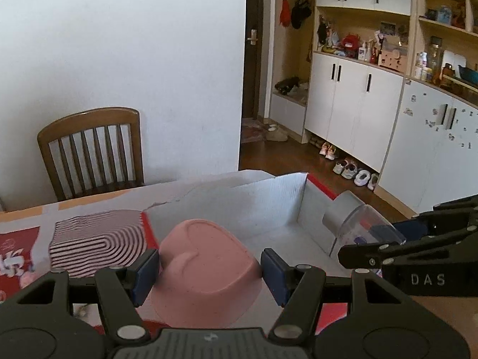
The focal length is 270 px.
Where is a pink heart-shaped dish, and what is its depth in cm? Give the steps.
Pixel: (206, 255)
Opposite edges: (161, 267), (261, 287)
Span in pixels = √((261 - 161)² + (287 - 267)²) = 102 px
Physical span ≈ 5.3 cm
Depth = focal length × physical span / span in pixels = 270 × 5.3 / 102 = 14.0 cm
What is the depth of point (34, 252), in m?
0.385
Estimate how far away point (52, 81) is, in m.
0.905
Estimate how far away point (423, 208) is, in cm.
148.6
